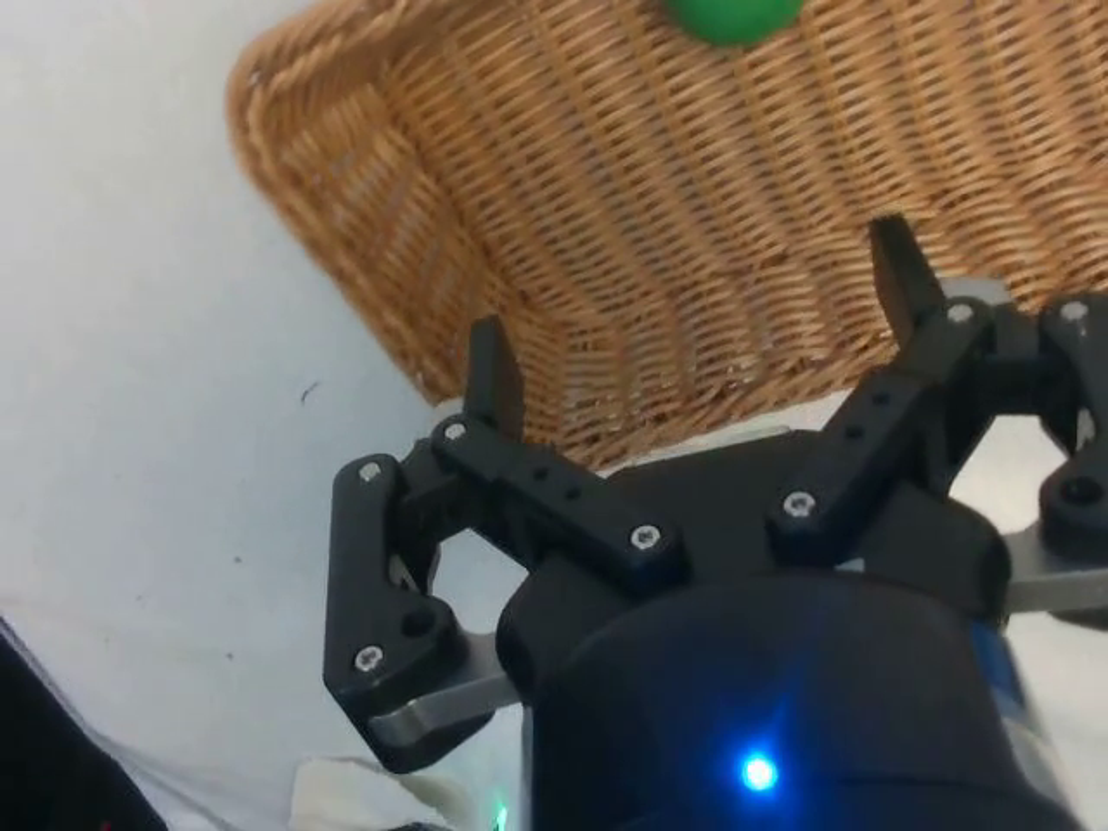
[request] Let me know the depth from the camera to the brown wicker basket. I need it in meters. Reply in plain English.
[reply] From the lens, the brown wicker basket is about 0.382 metres away.
